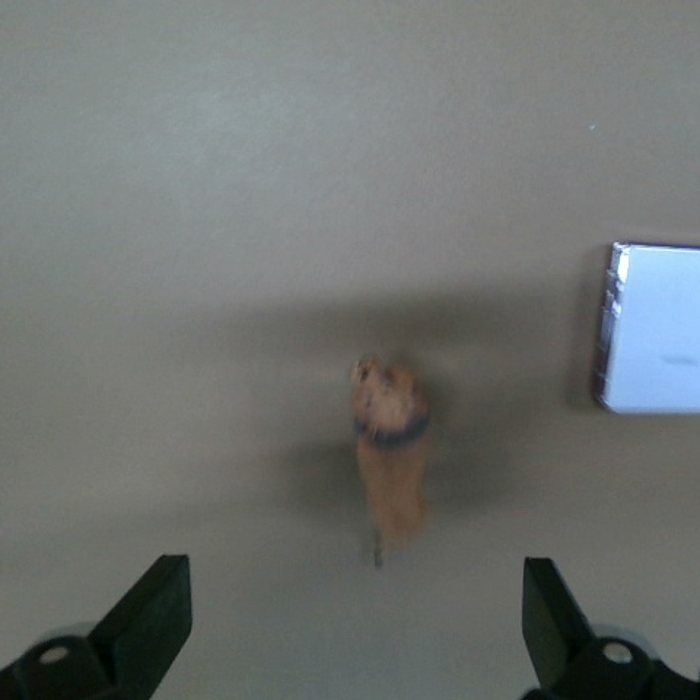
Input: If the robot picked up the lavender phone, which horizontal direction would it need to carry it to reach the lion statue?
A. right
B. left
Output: B.
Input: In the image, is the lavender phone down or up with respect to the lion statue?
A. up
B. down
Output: A.
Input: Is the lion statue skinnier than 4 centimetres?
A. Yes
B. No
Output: A.
